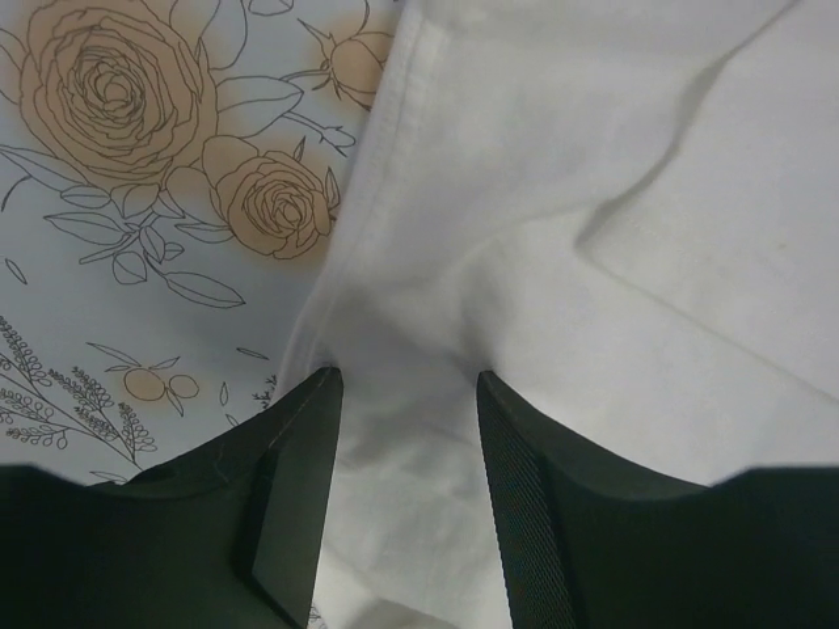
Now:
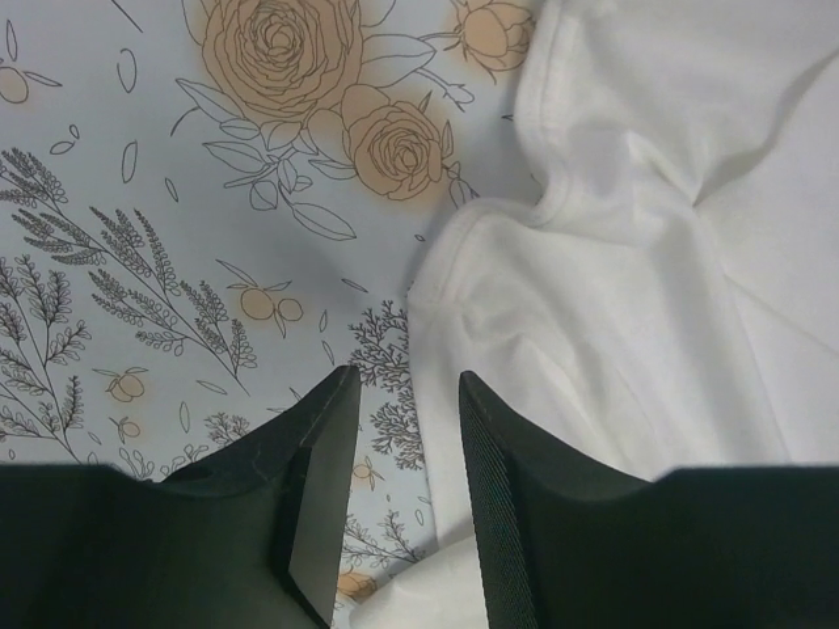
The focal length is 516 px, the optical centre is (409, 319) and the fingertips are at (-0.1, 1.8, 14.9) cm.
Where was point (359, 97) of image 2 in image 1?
[222, 150]
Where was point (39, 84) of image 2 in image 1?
out of view
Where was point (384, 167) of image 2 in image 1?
[264, 224]
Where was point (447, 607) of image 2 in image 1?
out of view
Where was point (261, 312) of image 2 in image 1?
[151, 392]
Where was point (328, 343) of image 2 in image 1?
[233, 417]
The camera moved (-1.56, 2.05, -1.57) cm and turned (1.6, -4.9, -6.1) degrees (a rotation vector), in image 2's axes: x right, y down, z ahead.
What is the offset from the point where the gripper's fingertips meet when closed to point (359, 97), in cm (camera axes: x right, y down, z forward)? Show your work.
Same point in image 1: (222, 150)
Lens distortion: small
Corrected for the turn = (222, 150) rotated by (-1.6, 4.9, 6.1) degrees = (289, 154)
Parallax in x = 289 - 359 = -70 px
Pixels from centre = 289 - 409 = -120 px
Depth = (focal length × move right - pixels from centre × move ahead) / parallax = (516 × (-1.56) - (-120) × (-1.57)) / (-70) = (-804.96 - 188.4) / (-70) = -993.36 / (-70) = 14.2 cm
Right of the camera = (x - centre x) × depth / focal length = (359 - 409) × 14.2 / 516 = -1.4 cm
Down from the camera = (y - centre y) × depth / focal length = (97 - 319) × 14.2 / 516 = -6.1 cm
Offset = (right, down, depth) - fingertips = (-1.4, -6.1, 14.2) - (-0.1, 1.8, 14.9) = (-1.3, -7.9, -0.7) cm
Between the fingers? no
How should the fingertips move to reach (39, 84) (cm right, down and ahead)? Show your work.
Same point in image 1: out of view, so can't triangulate
Depth by eye ≈ 14.0 cm
Right of the camera ≈ -10.2 cm
Down from the camera ≈ -6.5 cm
Offset = (right, down, depth) - fingertips = (-10.2, -6.5, 14.0) - (-0.1, 1.8, 14.9) = (-10.1, -8.3, -0.9) cm
Between the fingers? no
